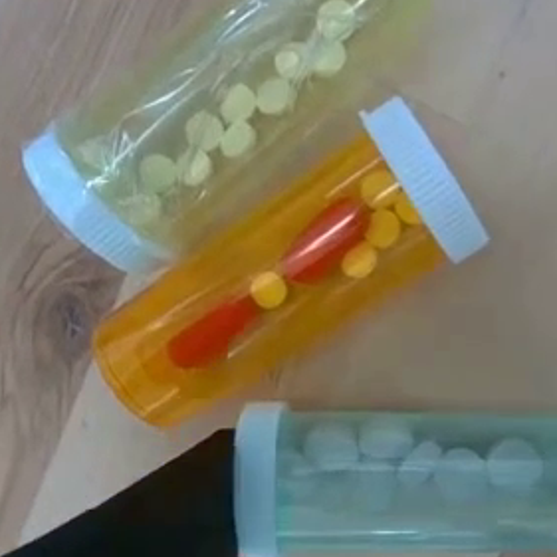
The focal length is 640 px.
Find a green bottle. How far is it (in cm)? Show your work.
Location: (427, 480)
Edge pixels: (430, 413), (430, 550)
Size in pixels = 550 − 413 = 137 px
Physical size ≈ 2.3 cm
Depth = focal length × physical size ÷ size in pixels = 640 × 2.3 ÷ 137 = 10.7 cm
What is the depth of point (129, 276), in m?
0.120
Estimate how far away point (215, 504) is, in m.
0.088
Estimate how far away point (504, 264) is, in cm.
11.5
